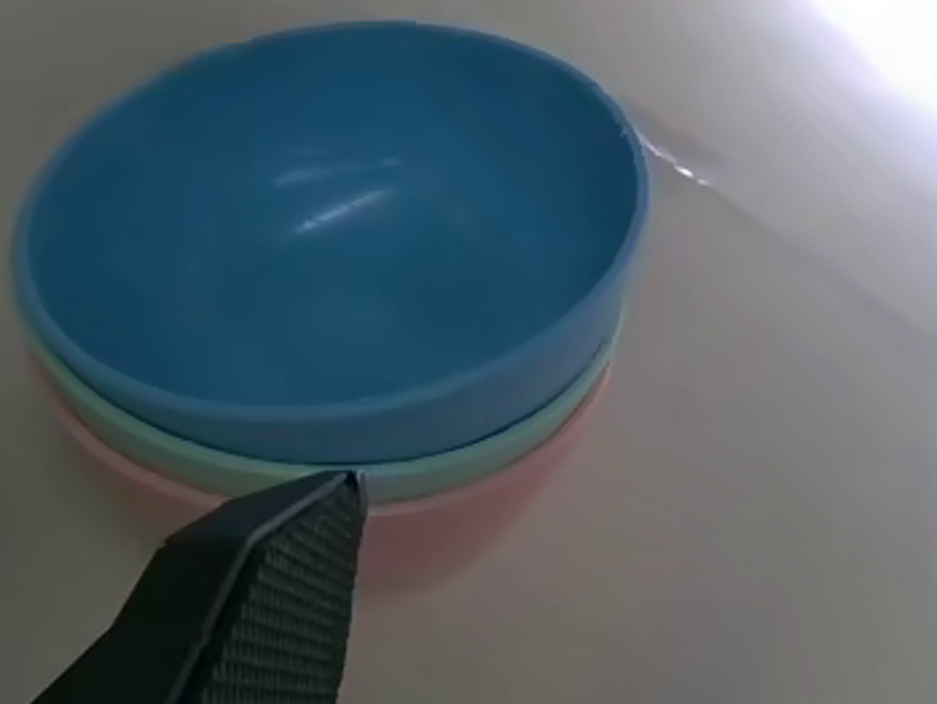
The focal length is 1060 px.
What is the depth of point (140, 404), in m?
0.205
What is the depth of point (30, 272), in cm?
22.0
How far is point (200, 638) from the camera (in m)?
0.067
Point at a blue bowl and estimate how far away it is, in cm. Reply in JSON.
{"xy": [334, 237], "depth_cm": 30.8}
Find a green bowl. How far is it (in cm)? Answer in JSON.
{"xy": [532, 420], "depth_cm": 23.9}
